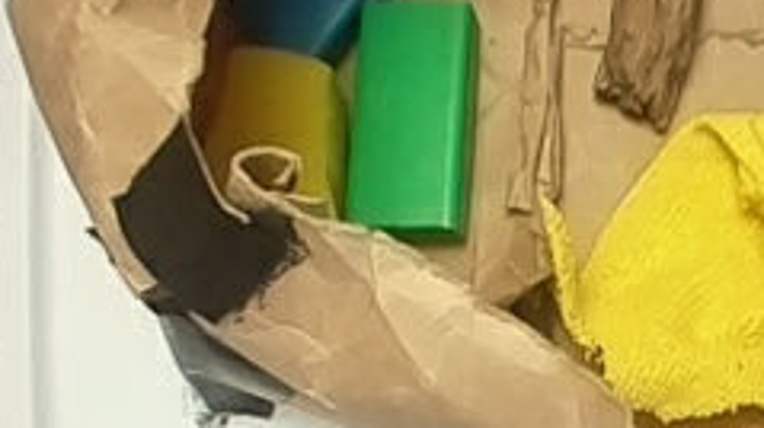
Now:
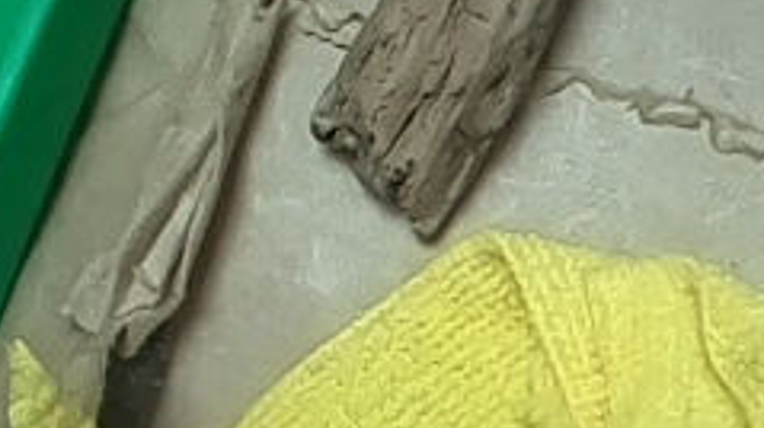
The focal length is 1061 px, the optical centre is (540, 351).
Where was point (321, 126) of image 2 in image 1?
[601, 87]
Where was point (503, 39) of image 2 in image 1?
[682, 22]
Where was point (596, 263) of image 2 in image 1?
[754, 116]
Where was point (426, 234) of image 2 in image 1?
[661, 128]
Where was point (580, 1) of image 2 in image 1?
out of view
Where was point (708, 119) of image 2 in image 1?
out of view
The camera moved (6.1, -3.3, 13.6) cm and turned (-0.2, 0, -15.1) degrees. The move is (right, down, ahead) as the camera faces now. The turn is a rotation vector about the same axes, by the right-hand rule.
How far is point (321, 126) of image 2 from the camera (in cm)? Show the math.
Match in image 1: (601, 87)
Lens distortion: small
With the camera's turn undone = (601, 87) rotated by (0.2, 0, 15.1) degrees = (668, 108)
Disparity in x = 668 - 321 = 347 px
Pixels from centre = 668 - 540 = 128 px
Depth = (focal length × move right - pixels from centre × move ahead) / disparity = (1061 × 6.1 - 128 × 13.6) / 347 = (6472.1 - 1740.8) / 347 = 4731.3 / 347 = 13.6 cm
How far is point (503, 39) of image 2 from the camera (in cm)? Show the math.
Match in image 1: (682, 22)
Lens distortion: small
With the camera's turn undone = (682, 22) rotated by (0.2, 0, 15.1) degrees = (764, 66)
Disparity in x = 764 - 503 = 261 px
Pixels from centre = 764 - 540 = 224 px
Depth = (focal length × move right - pixels from centre × move ahead) / disparity = (1061 × 6.1 - 224 × 13.6) / 261 = (6472.1 - 3046.4) / 261 = 3425.7 / 261 = 13.1 cm
